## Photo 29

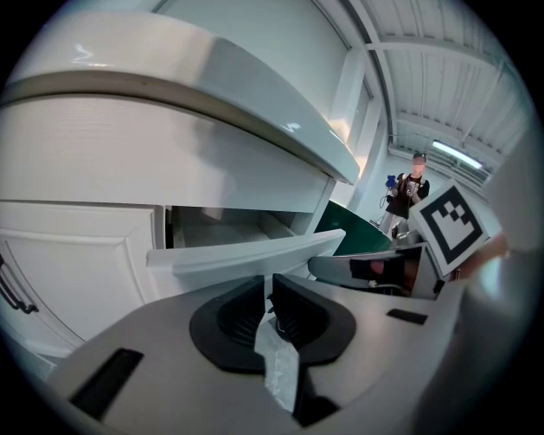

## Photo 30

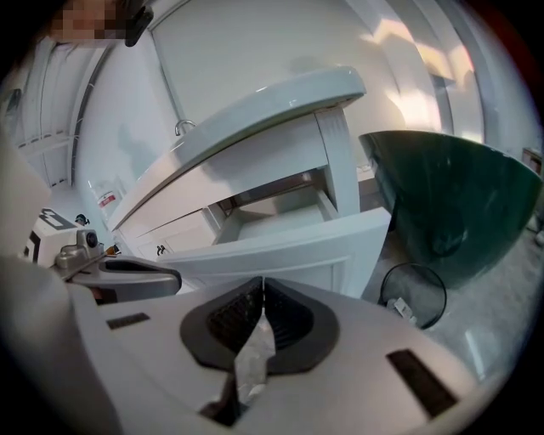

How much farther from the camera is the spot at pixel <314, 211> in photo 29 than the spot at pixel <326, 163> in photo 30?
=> 3.6 inches
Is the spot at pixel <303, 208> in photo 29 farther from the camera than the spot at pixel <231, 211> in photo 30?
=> Nope
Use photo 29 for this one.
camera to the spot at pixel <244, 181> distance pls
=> 5.8 inches
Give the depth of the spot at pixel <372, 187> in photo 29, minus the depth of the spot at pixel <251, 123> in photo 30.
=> 101.0 inches
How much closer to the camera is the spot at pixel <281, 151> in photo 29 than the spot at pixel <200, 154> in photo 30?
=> 1.2 inches
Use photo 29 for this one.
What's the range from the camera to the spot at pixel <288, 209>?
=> 9.0 inches
